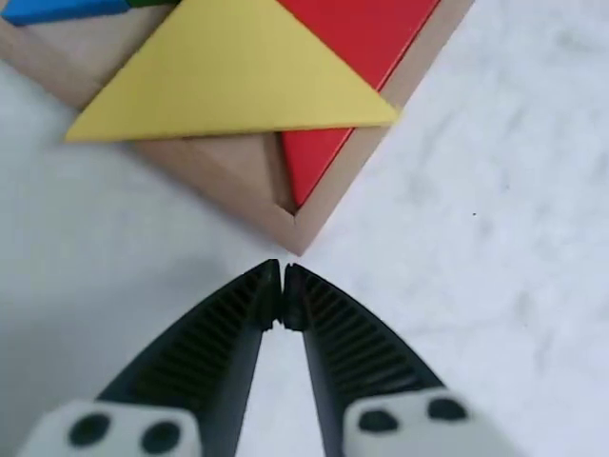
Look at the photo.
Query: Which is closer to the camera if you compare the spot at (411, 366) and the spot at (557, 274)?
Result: The spot at (411, 366).
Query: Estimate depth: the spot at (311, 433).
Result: 14.8cm.
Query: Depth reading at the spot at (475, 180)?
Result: 14.5cm.
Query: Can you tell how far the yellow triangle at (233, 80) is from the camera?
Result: 13.0cm.
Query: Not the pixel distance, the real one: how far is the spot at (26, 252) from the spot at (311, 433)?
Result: 10.7cm.
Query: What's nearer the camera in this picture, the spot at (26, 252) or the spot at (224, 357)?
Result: The spot at (224, 357).
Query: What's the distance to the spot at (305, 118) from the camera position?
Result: 13.2cm.
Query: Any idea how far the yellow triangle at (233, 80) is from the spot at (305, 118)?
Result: 2.4cm.
